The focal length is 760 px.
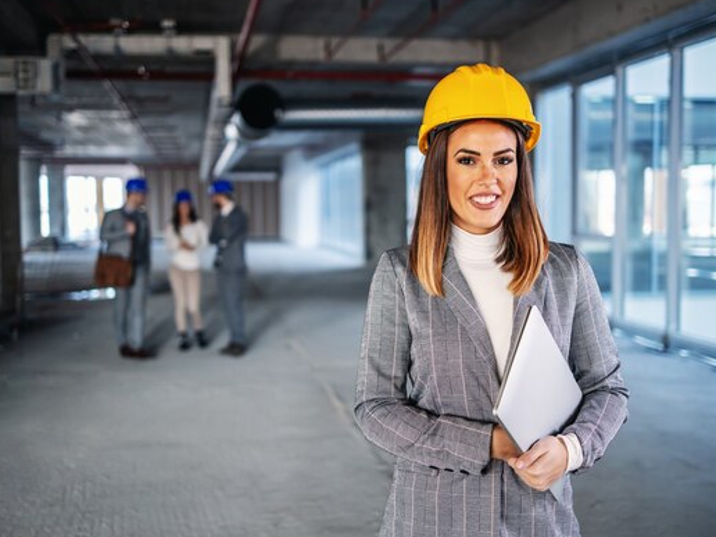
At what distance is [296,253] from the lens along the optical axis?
23.8 m

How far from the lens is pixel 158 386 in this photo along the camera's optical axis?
20.8 feet

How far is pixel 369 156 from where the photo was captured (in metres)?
18.4

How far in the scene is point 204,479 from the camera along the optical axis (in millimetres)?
4099

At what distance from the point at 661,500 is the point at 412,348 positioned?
2908 millimetres

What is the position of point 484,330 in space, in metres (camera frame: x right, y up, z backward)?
(0.23, -0.11, -1.38)

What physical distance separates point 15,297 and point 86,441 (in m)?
5.08

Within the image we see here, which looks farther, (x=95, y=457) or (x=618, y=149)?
(x=618, y=149)

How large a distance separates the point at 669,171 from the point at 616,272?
153cm

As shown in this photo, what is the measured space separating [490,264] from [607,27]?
728 centimetres

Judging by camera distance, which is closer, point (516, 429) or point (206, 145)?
point (516, 429)

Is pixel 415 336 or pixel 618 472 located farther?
pixel 618 472

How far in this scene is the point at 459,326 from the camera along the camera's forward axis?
1.38m

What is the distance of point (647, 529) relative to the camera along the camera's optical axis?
3.42 metres

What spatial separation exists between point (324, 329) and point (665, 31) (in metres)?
4.88

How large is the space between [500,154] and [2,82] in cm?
829

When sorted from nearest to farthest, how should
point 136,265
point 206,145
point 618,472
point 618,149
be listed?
1. point 618,472
2. point 136,265
3. point 618,149
4. point 206,145

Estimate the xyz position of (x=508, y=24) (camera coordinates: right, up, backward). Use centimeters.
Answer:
(195, 316, -981)

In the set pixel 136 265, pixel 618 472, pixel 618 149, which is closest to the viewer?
pixel 618 472

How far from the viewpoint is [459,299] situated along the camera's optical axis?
54.5 inches

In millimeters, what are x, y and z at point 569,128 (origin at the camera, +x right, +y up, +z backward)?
(2811, 1861, -10064)

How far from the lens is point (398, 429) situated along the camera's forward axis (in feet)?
4.45

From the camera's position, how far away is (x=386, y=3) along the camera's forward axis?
874cm
